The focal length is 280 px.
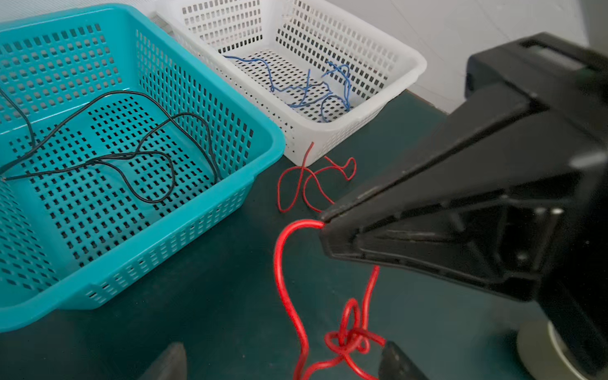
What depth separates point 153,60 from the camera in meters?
0.376

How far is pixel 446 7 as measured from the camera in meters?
0.532

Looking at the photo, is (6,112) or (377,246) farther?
(6,112)

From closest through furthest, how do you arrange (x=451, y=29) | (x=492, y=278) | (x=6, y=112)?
(x=492, y=278) < (x=6, y=112) < (x=451, y=29)

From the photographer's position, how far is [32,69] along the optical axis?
0.333 meters

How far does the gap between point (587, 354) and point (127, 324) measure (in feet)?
0.998

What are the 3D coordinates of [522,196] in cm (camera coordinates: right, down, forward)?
(6.0, 0.2, 8.3)

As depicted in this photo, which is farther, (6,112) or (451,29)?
(451,29)

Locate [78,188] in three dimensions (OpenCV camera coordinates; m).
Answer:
(-0.273, -0.001, 0.314)

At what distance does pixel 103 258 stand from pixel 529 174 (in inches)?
8.73

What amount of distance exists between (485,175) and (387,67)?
429mm

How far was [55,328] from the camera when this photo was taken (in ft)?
0.753

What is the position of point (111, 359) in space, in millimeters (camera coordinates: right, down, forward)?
(-170, 140, 226)

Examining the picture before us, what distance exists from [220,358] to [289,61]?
498mm

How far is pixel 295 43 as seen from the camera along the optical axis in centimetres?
55.5

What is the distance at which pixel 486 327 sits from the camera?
0.314 meters

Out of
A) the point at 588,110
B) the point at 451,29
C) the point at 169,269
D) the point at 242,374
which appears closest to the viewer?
the point at 588,110

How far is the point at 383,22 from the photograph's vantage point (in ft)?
2.001

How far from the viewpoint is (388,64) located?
465mm

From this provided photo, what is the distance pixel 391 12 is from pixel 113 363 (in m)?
0.690

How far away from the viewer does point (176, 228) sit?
0.200 metres

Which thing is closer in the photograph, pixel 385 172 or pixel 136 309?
pixel 385 172

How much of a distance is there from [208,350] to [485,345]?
28.3cm
